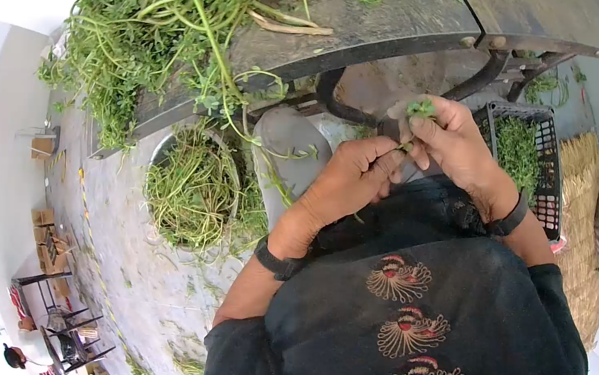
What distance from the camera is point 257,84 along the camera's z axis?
0.298 meters

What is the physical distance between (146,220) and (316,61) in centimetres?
141.0

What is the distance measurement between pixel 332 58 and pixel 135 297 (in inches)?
73.01

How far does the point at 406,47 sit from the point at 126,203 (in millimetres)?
1694

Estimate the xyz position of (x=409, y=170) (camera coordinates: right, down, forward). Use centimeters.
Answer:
(19.1, -2.8, 40.3)

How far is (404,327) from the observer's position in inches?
7.22

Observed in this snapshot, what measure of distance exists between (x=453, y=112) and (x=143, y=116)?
1.373ft

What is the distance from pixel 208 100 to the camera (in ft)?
0.916

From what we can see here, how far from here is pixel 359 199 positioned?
0.244 m

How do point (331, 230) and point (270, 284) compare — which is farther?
point (331, 230)

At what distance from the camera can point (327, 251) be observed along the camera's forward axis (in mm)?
293

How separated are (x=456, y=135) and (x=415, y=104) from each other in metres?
0.052

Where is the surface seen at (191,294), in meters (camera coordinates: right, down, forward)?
(-0.586, 0.588, 1.183)

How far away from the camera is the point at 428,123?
214 mm

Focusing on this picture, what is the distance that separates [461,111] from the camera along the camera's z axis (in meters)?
0.203

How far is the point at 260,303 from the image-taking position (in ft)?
0.891

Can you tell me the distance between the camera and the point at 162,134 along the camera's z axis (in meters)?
1.256

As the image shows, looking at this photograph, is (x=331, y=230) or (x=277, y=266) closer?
(x=277, y=266)

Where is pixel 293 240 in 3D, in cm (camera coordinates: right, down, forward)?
(-0.6, 5.5, 25.8)

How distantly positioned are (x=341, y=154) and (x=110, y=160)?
69.11 inches
